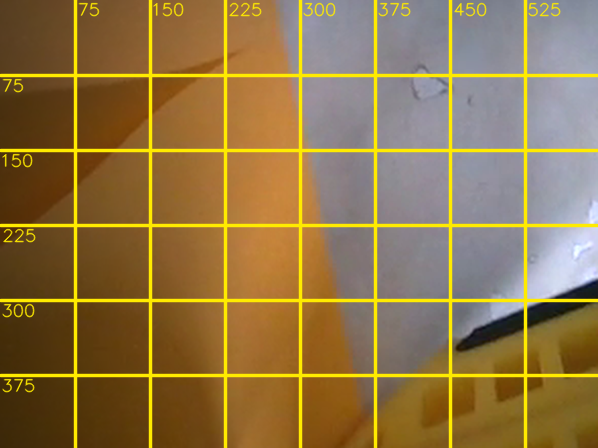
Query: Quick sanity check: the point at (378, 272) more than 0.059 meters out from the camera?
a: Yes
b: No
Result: a
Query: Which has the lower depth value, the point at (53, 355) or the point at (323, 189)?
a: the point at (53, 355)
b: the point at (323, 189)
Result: a
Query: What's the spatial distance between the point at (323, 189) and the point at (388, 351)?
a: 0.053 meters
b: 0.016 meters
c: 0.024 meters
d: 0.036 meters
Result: d
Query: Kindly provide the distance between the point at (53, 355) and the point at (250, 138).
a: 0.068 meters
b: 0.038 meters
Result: b
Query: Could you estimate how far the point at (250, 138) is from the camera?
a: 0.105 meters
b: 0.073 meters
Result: a
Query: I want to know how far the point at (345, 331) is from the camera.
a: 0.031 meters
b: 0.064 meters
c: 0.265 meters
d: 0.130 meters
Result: d
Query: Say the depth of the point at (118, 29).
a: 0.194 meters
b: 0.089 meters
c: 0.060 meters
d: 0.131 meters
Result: b
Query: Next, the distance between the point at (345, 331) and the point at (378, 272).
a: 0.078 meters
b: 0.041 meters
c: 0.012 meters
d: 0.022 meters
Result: c
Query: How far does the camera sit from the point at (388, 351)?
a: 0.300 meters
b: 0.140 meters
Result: b
